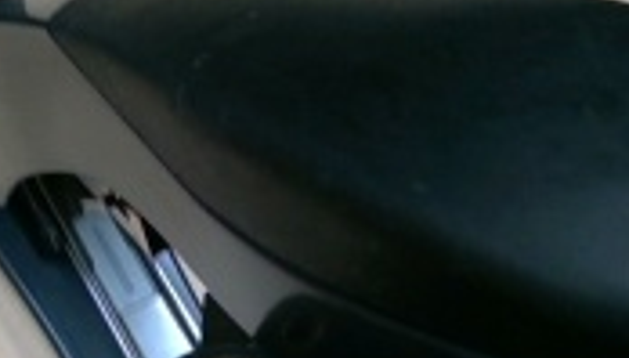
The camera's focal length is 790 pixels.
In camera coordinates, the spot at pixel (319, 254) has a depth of 2.8 inches.
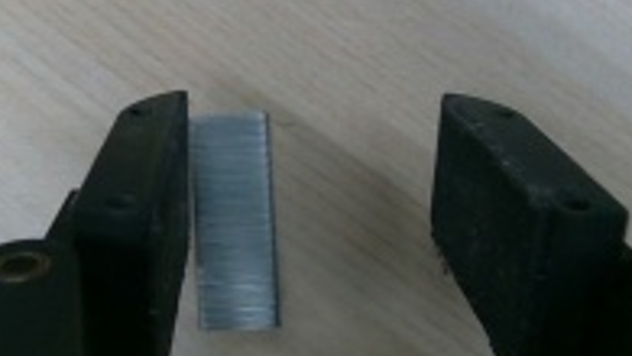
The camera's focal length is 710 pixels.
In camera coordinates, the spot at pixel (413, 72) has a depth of 4.7 inches.
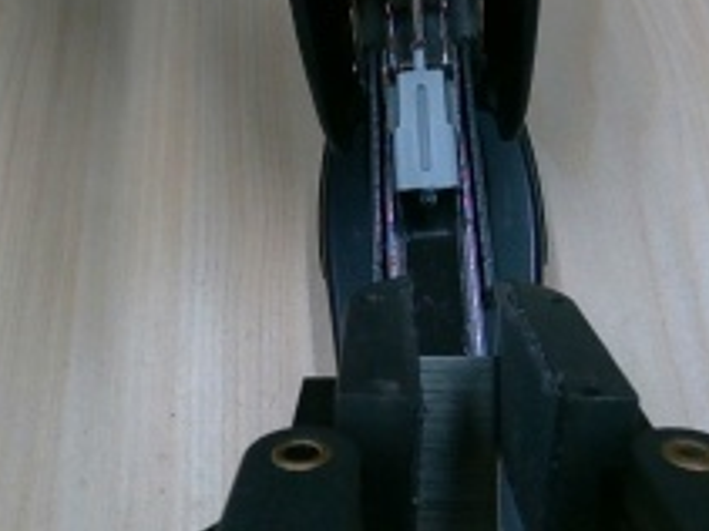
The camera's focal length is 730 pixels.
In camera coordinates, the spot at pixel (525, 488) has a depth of 3.2 inches.
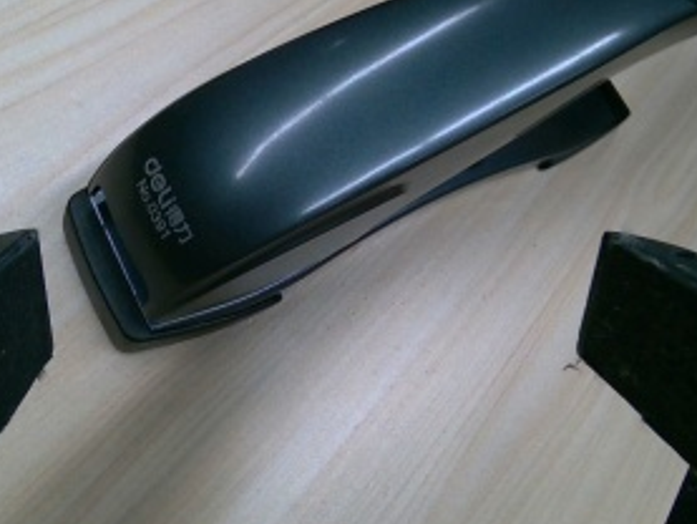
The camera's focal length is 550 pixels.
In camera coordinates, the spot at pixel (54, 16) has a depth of 6.6 inches.
